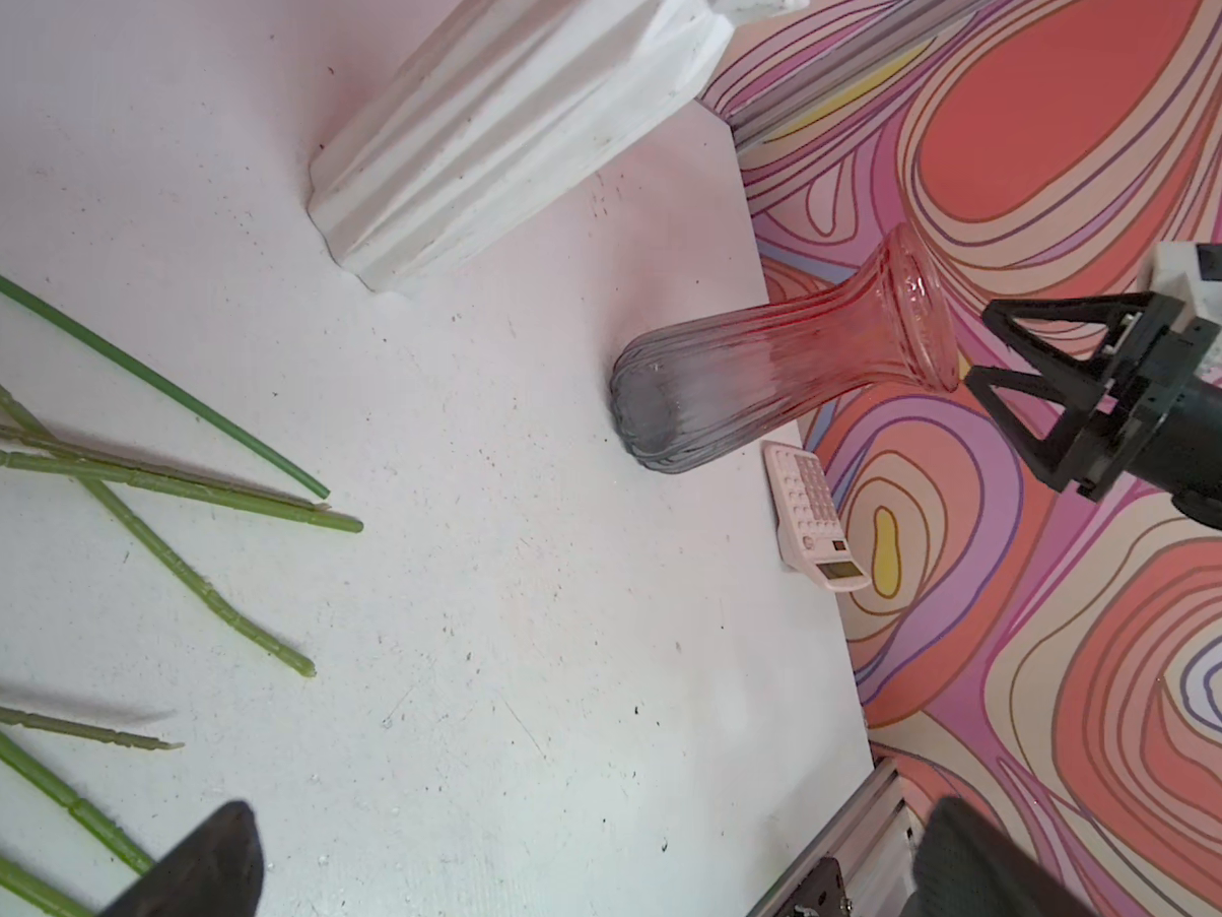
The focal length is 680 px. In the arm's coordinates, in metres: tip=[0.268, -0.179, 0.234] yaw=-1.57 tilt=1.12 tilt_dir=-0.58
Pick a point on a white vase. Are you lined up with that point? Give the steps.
White vase: at (581, 44)
Spot straight below the gripper: (87, 799)
Gap right in the picture: about 0.052 m
Gap up in the picture: about 0.233 m
Picture right, in the arm's axes = (cos(yaw), sin(yaw)) = (cos(-1.57), sin(-1.57)) = (0.001, -1.000)
Picture up, in the arm's axes = (-sin(yaw), cos(yaw)) = (1.000, 0.001)
Move = gap right * picture right + gap up * picture up = 0.052 * (0.001, -1.000) + 0.233 * (1.000, 0.001) = (0.233, -0.052) m
Goal = tip + move = (0.268, -0.179) + (0.233, -0.052) = (0.501, -0.231) m
Distance to move = sqrt(0.233^2 + (-0.052)^2) = 0.239 m
Lined up (within 0.02 m)? 0.239 >= 0.02, so no
